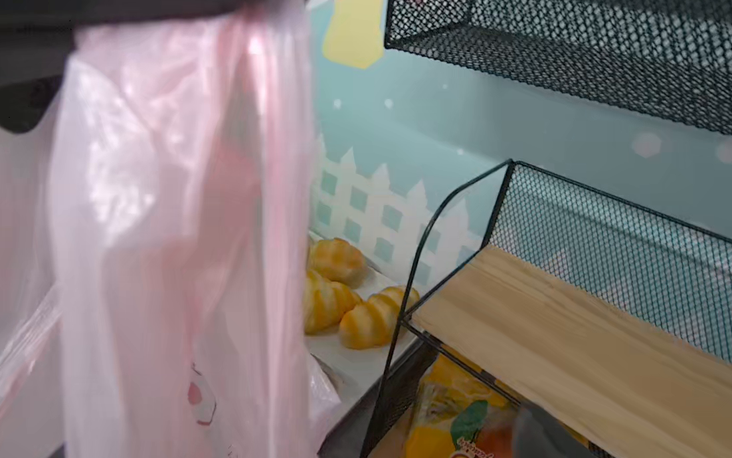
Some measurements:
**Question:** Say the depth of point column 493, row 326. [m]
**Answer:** 0.355 meters

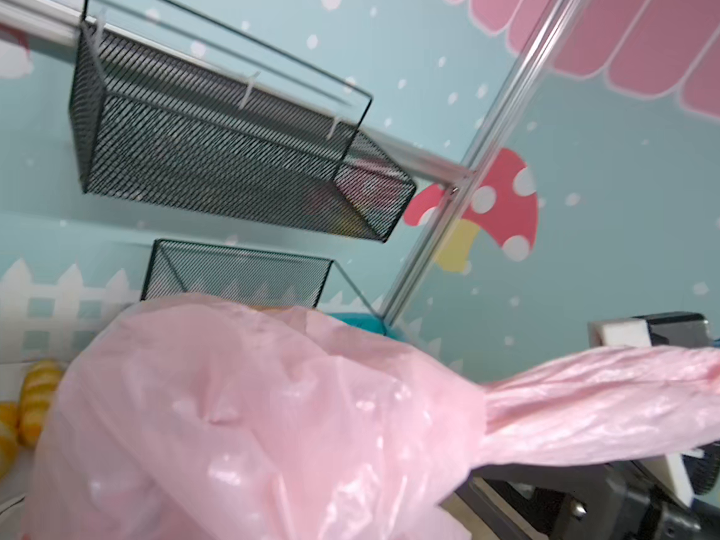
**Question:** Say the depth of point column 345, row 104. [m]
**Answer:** 0.627 meters

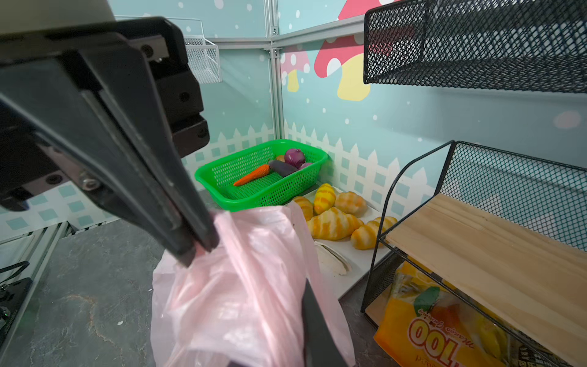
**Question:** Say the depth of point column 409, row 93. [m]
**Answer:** 0.423 meters

